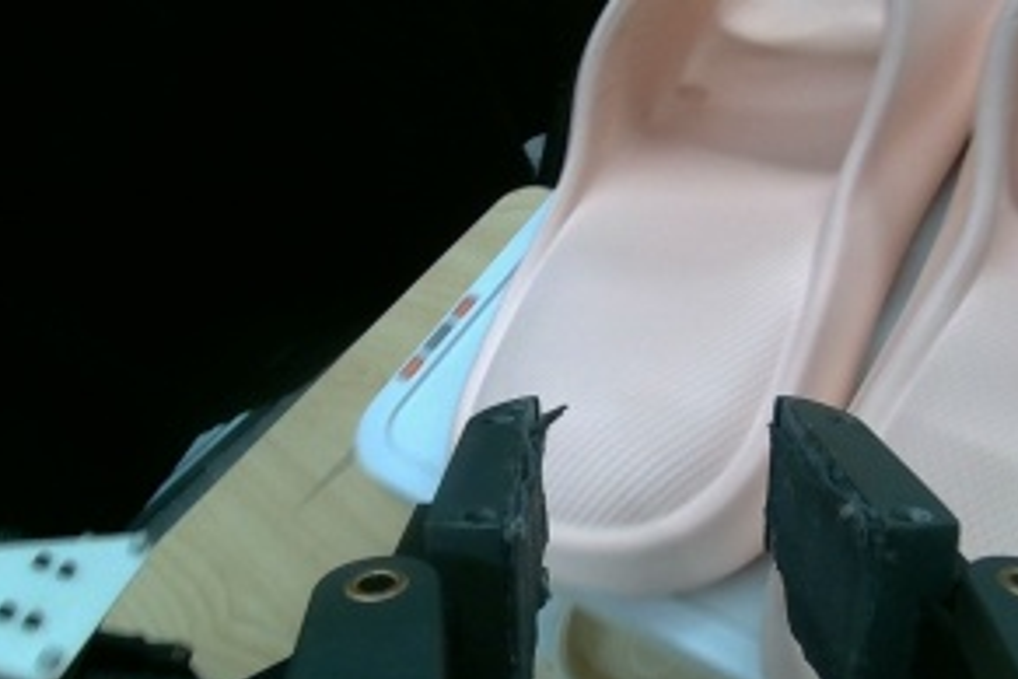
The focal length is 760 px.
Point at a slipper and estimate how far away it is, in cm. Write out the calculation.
Location: (771, 113)
Edges: (549, 214), (868, 329)
Size in pixels = √((868 - 549)² + (329 - 214)²) = 339 px
Real size ≈ 9.4 cm
Distance = focal length · real size / size in pixels = 760 · 9.4 / 339 = 21.1 cm
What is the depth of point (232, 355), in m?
1.287
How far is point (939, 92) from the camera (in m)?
0.193
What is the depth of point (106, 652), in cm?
26.8
